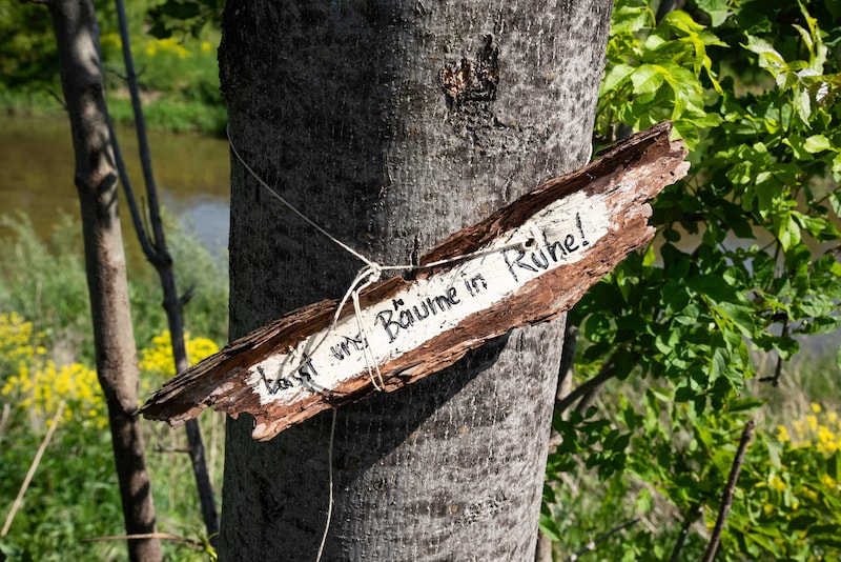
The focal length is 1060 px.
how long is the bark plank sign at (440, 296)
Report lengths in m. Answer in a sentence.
That's around 0.450 m.

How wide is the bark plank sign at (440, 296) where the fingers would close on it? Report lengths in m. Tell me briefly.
Approximately 0.078 m.

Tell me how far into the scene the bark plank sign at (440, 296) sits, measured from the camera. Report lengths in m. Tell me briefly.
Estimated at 0.817 m.

